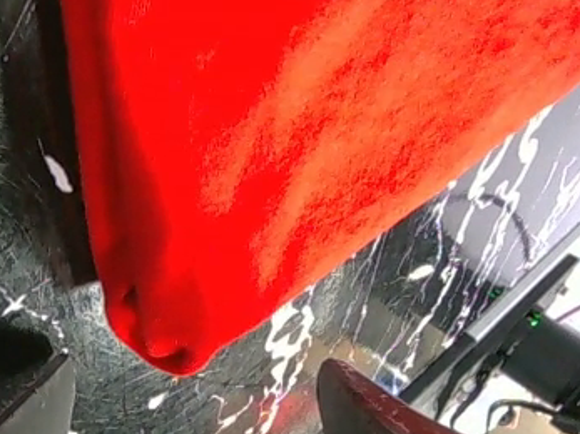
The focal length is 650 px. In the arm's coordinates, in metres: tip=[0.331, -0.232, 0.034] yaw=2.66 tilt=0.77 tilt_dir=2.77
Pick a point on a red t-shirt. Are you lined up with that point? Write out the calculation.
Red t-shirt: at (330, 79)
Going straight down, the gripper lands at: (129, 317)
Offset right in the picture ≈ 0.041 m
Offset up in the picture ≈ 0.055 m
Picture right, in the arm's axes = (cos(yaw), sin(yaw)) = (cos(2.66), sin(2.66)) = (-0.886, 0.463)
Picture up, in the arm's axes = (-sin(yaw), cos(yaw)) = (-0.463, -0.886)
Move = offset right × picture right + offset up × picture up = 0.041 × (-0.886, 0.463) + 0.055 × (-0.463, -0.886) = (-0.062, -0.030) m
Goal = tip + move = (0.331, -0.232) + (-0.062, -0.030) = (0.269, -0.262) m
Distance to move = √((-0.062)² + (-0.030)²) = 0.069 m
Lined up (within 0.02 m)? 0.069 ≥ 0.02, so no
